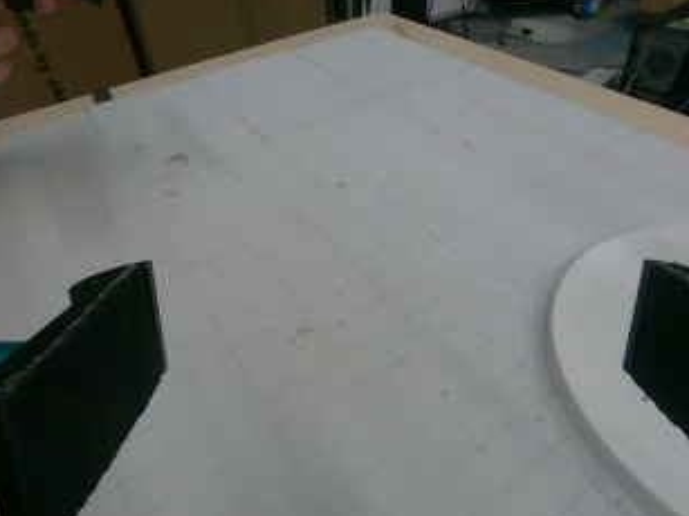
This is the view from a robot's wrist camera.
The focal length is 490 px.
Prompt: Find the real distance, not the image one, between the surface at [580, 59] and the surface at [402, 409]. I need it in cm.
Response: Best guess: 240.8cm.

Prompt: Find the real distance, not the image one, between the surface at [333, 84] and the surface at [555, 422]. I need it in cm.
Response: Best guess: 41.7cm.

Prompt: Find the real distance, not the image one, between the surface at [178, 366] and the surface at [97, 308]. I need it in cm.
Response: Best guess: 20.8cm.

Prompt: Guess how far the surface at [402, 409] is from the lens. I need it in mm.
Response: About 234mm from the camera.

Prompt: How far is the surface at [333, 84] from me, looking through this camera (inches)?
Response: Looks like 20.8in.

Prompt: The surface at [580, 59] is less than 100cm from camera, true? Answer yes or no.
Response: no

